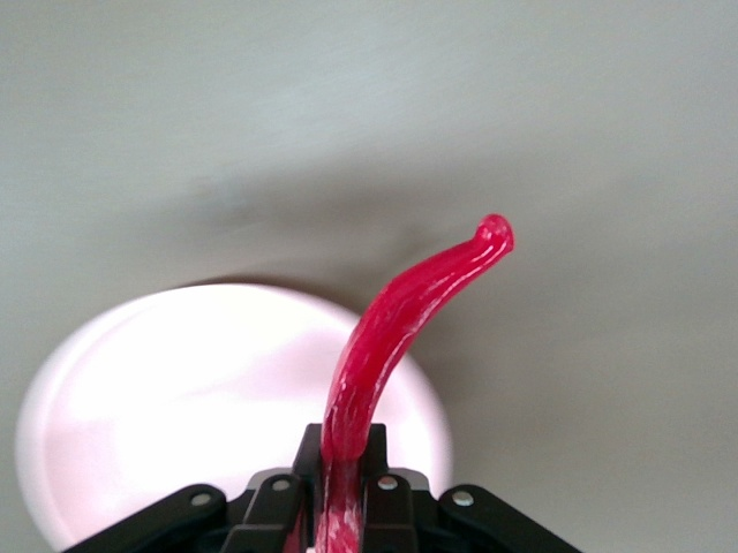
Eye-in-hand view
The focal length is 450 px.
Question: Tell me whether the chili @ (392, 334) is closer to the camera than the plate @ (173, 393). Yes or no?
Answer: yes

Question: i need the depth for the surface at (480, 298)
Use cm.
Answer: 22.7 centimeters

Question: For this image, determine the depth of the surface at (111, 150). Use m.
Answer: 0.201 meters

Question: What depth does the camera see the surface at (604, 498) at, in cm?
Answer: 26.5 centimeters

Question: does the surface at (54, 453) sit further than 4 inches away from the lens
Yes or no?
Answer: yes

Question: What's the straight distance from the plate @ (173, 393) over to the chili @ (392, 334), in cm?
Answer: 14.5 centimeters

